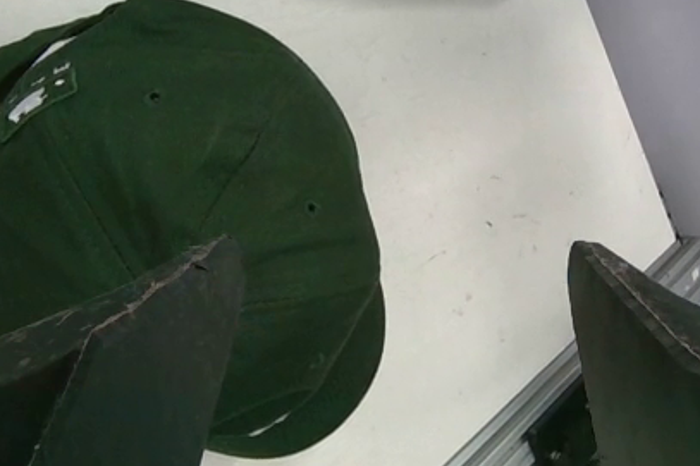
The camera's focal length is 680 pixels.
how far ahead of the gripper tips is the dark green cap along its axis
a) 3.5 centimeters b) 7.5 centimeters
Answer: b)
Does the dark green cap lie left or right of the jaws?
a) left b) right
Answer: a)
